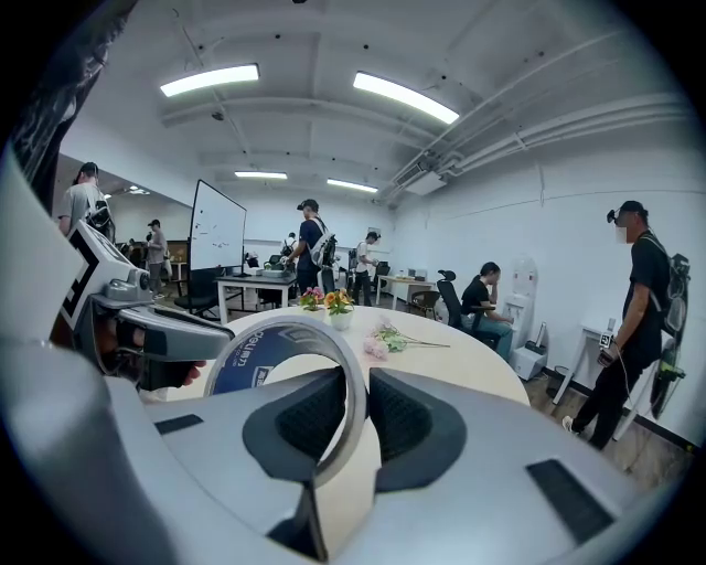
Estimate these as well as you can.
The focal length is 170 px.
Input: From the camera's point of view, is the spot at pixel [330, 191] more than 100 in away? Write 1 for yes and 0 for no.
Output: 1
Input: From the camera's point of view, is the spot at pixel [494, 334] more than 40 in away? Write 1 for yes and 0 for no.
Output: 1
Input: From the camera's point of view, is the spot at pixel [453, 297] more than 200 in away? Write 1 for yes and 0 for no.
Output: 0
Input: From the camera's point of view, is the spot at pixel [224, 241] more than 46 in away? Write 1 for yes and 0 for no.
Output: 1
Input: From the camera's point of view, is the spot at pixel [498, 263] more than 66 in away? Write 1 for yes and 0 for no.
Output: 1
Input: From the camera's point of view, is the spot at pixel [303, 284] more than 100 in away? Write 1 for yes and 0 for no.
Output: 0
